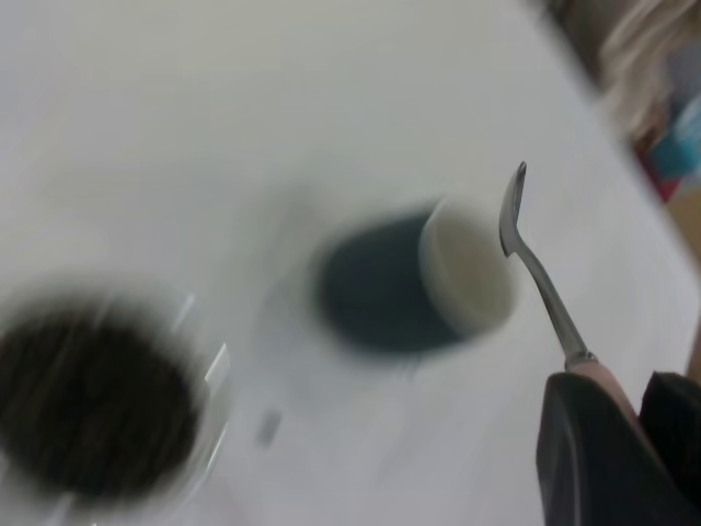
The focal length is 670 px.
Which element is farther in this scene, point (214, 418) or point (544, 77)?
point (544, 77)

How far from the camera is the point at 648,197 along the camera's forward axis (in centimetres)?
81.5

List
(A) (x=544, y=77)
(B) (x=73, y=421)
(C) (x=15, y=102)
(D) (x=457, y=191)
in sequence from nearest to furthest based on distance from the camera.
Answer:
(B) (x=73, y=421) < (C) (x=15, y=102) < (D) (x=457, y=191) < (A) (x=544, y=77)

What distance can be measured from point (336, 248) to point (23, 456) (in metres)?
0.24

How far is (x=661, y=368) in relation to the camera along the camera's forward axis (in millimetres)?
693

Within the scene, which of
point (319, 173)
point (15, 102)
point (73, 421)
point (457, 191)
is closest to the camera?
point (73, 421)

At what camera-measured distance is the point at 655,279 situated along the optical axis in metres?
0.75

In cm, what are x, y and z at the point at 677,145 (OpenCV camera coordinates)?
(61.6, -24.3, 130.8)

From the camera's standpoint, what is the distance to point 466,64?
2.012 feet

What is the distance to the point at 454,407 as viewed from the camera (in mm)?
452

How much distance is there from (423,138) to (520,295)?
150 millimetres

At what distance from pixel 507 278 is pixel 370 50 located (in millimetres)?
232

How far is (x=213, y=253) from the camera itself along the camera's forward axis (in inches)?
14.11

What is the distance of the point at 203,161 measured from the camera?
373 mm

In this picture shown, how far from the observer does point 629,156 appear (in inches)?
31.97

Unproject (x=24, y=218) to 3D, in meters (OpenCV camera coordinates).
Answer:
(-0.146, -0.023, 0.297)

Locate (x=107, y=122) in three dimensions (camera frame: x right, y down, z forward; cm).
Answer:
(-12.6, -7.5, 34.0)

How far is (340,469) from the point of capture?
372 mm

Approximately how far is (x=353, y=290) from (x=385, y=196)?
118mm

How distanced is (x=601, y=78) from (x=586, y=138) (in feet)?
0.82

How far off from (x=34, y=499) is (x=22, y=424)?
0.072 ft

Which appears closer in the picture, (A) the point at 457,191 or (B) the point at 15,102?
(B) the point at 15,102
